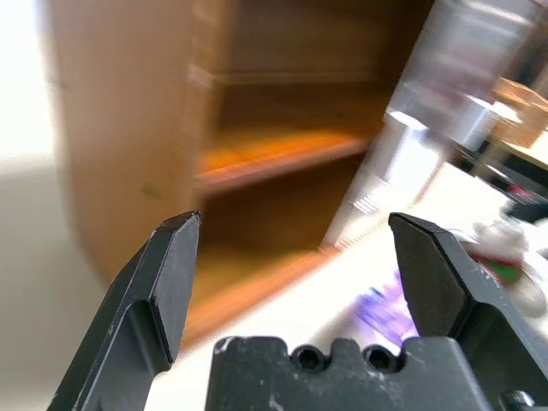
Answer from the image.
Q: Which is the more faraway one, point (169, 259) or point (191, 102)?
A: Point (191, 102).
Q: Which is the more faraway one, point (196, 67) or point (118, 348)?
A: Point (196, 67).
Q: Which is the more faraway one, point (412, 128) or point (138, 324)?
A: Point (412, 128).
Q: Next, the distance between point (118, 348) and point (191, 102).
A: 103 mm.
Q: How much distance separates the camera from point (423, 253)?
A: 91 mm.
